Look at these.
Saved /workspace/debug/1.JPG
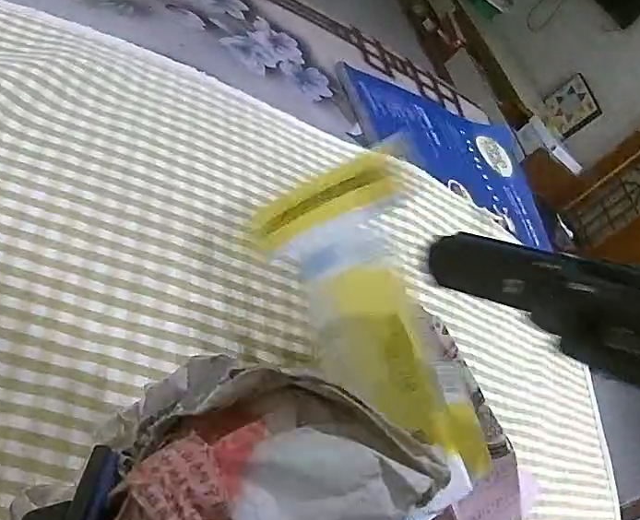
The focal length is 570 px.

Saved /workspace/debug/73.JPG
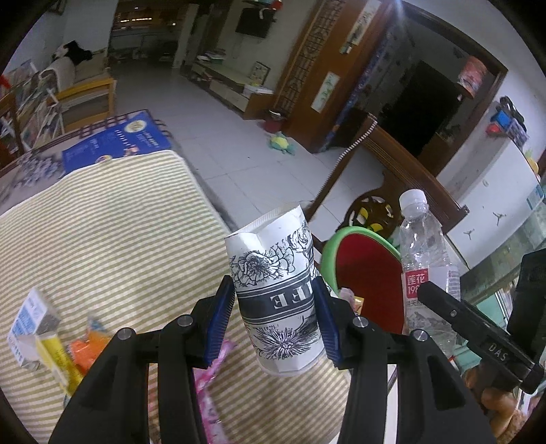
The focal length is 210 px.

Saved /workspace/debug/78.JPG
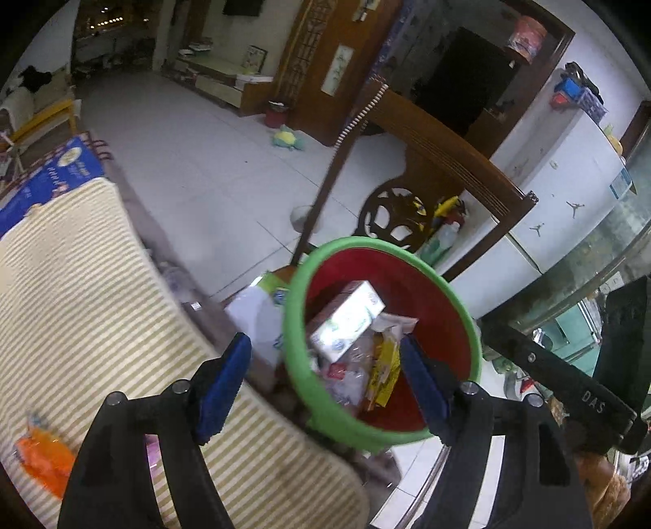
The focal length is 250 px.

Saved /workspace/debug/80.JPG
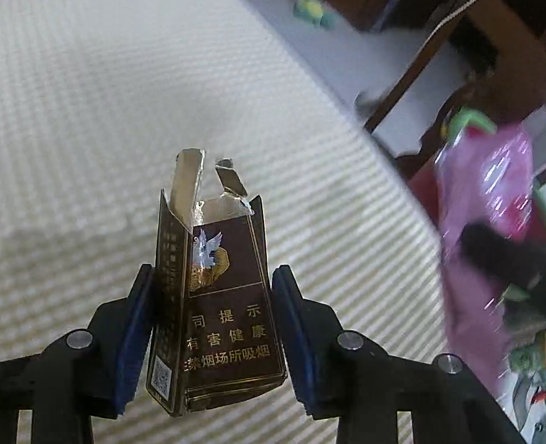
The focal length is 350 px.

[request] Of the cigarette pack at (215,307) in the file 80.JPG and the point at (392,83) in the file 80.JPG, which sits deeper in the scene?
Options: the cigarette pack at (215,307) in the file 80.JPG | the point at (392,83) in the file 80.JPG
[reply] the point at (392,83) in the file 80.JPG
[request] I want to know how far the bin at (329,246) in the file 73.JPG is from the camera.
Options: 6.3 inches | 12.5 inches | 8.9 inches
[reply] 12.5 inches
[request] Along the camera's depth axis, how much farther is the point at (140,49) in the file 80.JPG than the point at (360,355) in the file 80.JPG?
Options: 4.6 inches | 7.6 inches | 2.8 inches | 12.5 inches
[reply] 7.6 inches
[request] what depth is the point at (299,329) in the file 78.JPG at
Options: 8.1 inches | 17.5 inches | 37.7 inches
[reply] 8.1 inches
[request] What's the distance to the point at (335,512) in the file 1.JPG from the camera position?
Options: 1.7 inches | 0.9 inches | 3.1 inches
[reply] 3.1 inches
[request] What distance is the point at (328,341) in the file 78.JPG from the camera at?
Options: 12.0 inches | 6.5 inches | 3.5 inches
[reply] 12.0 inches
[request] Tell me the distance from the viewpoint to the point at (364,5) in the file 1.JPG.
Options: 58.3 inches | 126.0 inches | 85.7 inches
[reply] 126.0 inches
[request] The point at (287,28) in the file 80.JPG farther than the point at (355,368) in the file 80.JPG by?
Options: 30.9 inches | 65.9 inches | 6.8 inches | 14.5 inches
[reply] 65.9 inches
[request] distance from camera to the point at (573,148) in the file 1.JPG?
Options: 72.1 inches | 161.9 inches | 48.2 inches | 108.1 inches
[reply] 108.1 inches
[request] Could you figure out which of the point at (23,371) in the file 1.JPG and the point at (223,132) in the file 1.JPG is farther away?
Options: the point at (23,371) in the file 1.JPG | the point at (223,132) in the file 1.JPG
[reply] the point at (223,132) in the file 1.JPG
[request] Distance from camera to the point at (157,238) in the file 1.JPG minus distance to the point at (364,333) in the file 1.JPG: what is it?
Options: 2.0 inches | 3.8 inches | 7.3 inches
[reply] 2.0 inches
